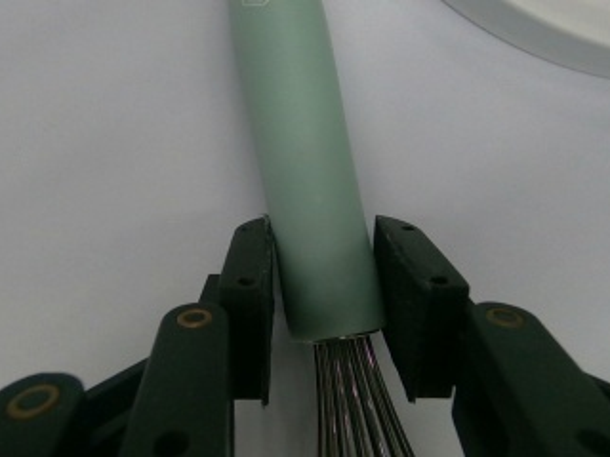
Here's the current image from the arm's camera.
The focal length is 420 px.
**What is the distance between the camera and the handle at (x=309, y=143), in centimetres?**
8.3 centimeters

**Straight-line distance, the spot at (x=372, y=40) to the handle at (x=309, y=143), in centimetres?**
6.0 centimeters

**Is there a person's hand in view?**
No, there's no hand in view.

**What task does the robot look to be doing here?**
It seems to be gripping a wire-ended utensil, likely a whisk, to pick it up or put it down.

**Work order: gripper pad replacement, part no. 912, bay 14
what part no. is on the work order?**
Part no. 912

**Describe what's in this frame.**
A black two-finger gripper is around a green cylindrical handle with thin metal wires coming out of its end, over a white surface with part of a round white object at the top right.

